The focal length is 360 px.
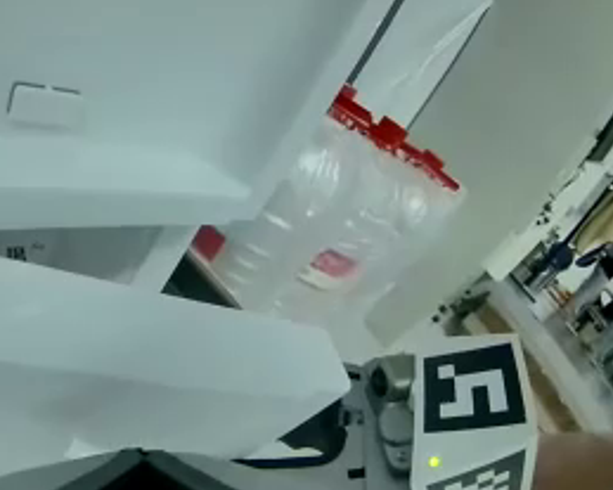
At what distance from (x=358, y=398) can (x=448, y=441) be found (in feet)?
0.250

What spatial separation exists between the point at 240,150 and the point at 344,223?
0.509 m

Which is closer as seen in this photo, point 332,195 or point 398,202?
point 332,195

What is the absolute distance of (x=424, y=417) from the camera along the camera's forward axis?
0.185 metres

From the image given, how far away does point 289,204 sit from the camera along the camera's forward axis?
52.4 centimetres

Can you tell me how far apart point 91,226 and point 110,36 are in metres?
0.080

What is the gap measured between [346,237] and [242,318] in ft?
1.987

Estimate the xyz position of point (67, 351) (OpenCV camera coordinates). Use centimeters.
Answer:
(-7.4, 3.5, 9.3)

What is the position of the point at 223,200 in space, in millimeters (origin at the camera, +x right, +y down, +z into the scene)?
(-44, -25, 195)

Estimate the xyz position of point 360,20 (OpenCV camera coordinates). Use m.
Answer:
(0.036, -0.114, 0.184)

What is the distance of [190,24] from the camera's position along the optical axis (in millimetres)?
139

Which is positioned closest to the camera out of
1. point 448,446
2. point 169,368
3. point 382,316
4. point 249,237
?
point 169,368

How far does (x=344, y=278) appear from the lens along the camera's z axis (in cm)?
84.8

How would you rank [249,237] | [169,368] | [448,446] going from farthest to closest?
[249,237] → [448,446] → [169,368]

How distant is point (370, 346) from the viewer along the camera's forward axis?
1118 mm

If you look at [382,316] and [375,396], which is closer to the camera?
[375,396]

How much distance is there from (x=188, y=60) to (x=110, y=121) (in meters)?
0.046

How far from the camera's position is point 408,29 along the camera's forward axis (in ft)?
3.696

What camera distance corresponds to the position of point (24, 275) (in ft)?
0.309

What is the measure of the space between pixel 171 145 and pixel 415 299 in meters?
1.049

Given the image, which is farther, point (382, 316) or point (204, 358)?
point (382, 316)

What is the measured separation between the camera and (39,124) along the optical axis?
11.3 centimetres

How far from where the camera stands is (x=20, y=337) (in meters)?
0.083
